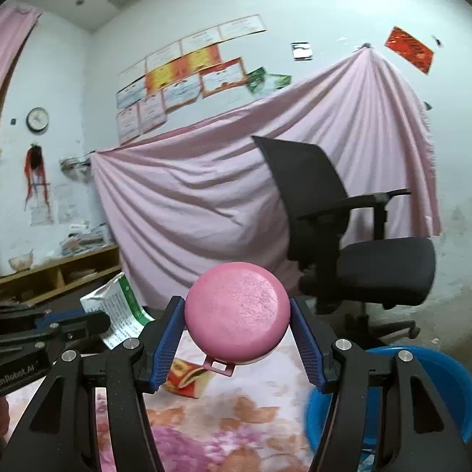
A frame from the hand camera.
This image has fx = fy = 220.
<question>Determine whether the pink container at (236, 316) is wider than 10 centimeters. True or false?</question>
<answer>false</answer>
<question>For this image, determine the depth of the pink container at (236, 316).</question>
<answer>Somewhere near 10.2 centimeters.</answer>
